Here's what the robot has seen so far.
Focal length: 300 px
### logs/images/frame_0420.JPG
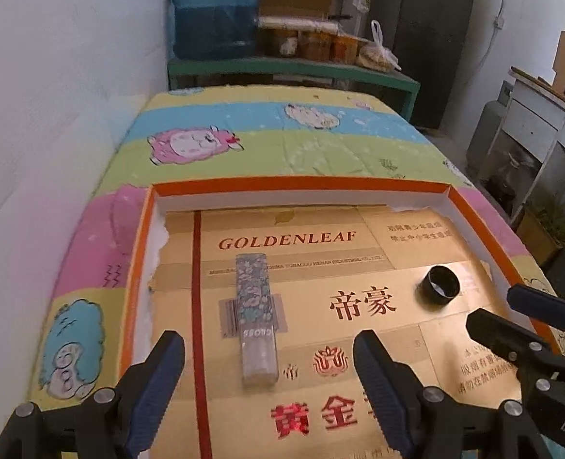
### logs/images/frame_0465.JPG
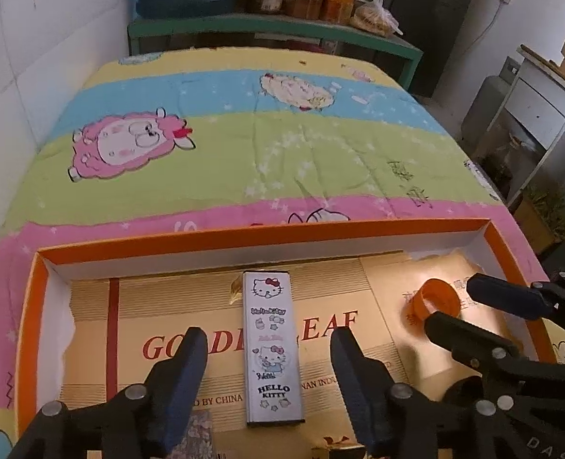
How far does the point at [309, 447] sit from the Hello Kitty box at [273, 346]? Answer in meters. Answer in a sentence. The real-world distance between the Hello Kitty box at [273, 346] and the point at [309, 447] is approximately 0.052 m.
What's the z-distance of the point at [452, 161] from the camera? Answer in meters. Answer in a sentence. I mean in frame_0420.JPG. The z-distance from the camera to the point at [452, 161] is 1.704 m.
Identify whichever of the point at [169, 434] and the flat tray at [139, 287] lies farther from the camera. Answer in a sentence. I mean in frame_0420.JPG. Given the point at [169, 434] and the flat tray at [139, 287], the farther one from the lens is the flat tray at [139, 287].
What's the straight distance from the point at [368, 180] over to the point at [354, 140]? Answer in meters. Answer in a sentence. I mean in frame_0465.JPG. In the real scene, the point at [368, 180] and the point at [354, 140] are separated by 0.061 m, point to point.
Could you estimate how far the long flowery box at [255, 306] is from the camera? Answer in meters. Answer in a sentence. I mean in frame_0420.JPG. The long flowery box at [255, 306] lies at roughly 0.166 m from the camera.
